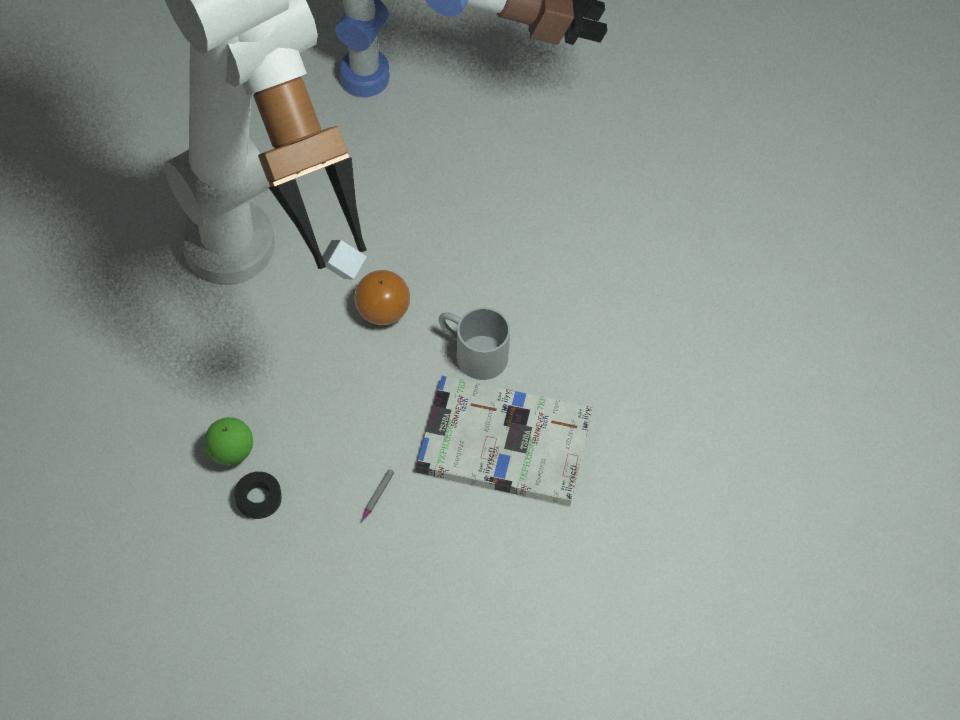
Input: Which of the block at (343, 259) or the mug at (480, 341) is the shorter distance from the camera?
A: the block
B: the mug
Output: A
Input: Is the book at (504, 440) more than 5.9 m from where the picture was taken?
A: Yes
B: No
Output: B
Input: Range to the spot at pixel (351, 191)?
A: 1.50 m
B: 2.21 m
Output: B
